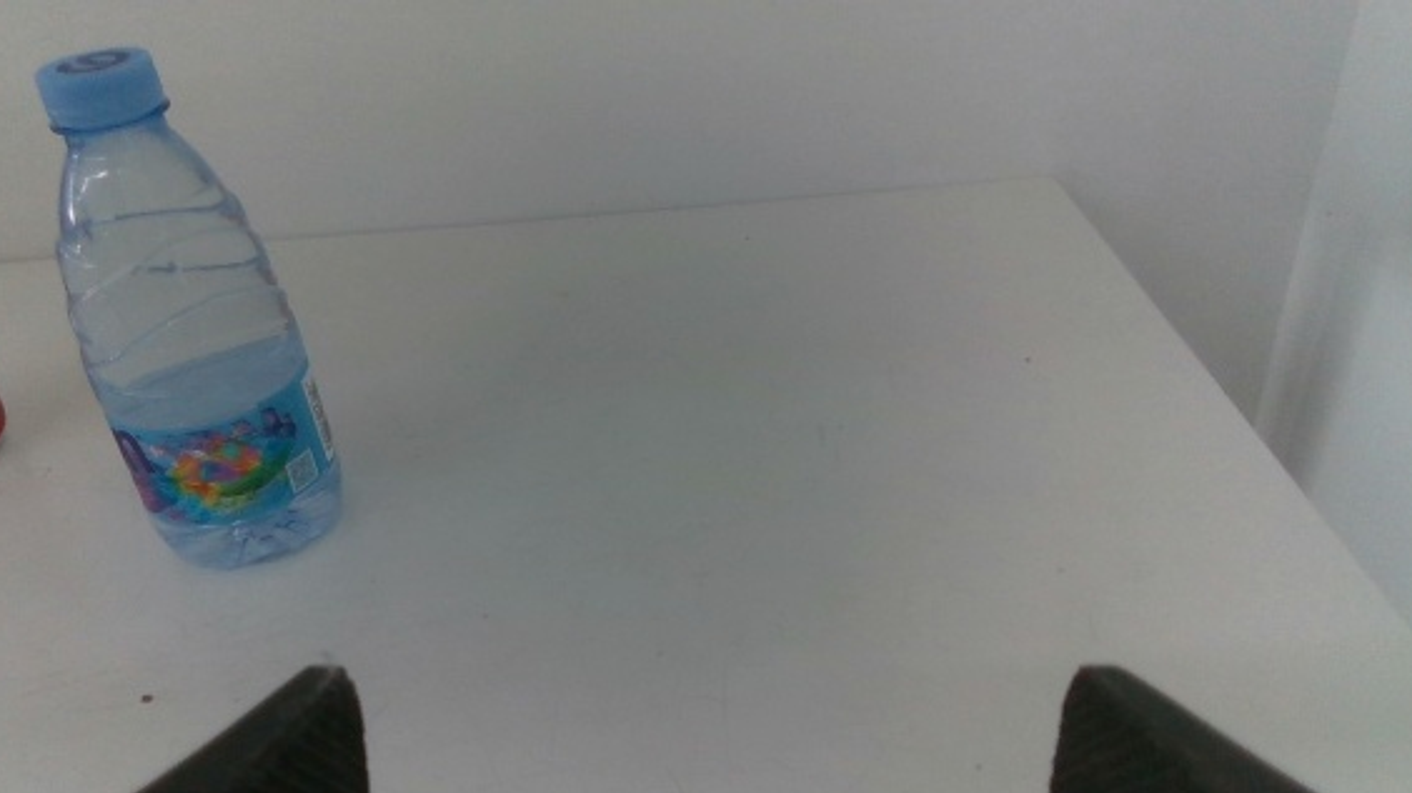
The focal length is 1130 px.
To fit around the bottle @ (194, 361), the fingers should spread 59mm.
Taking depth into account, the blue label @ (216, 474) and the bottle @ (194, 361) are 38mm apart.
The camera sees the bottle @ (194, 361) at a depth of 341mm.
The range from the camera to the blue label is 358mm.
